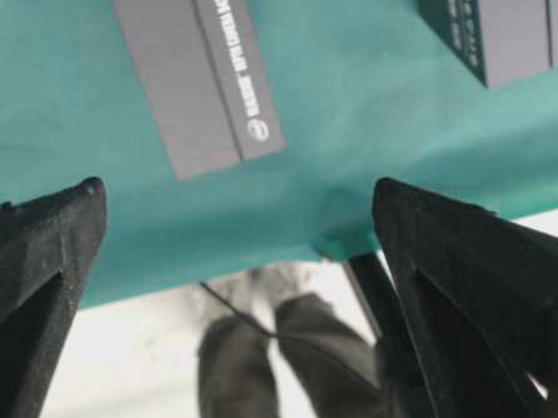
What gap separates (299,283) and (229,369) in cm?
24.3

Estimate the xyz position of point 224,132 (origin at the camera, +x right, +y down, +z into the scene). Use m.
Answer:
(-0.023, -0.033, 0.340)

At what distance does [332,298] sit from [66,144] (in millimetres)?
1012

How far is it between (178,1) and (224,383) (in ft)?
3.193

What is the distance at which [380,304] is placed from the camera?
1.463 ft

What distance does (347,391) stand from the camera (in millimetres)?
1129

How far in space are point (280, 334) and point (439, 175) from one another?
0.831m

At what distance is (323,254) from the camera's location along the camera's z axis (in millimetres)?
496

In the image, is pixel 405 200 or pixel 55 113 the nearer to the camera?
pixel 405 200

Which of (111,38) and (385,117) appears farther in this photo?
(385,117)

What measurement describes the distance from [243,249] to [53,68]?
161 mm

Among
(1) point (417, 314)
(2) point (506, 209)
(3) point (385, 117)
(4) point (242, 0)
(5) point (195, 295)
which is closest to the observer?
(1) point (417, 314)

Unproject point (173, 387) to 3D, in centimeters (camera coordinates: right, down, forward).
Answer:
(-20.2, 34.0, 152.9)

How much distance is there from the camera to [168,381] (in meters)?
1.517

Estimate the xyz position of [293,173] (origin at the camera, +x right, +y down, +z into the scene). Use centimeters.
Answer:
(0.9, -2.1, 47.6)

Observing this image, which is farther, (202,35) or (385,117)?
(385,117)

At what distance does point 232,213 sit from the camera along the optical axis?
480 mm

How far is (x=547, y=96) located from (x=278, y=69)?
7.16 inches

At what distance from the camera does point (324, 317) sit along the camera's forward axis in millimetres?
1316

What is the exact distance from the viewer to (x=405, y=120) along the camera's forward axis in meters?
0.477

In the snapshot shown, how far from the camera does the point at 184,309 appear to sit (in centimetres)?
143.3

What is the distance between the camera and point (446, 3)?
15.22 inches

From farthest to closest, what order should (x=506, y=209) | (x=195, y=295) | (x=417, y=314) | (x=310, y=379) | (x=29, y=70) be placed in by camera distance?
(x=195, y=295) → (x=310, y=379) → (x=506, y=209) → (x=29, y=70) → (x=417, y=314)
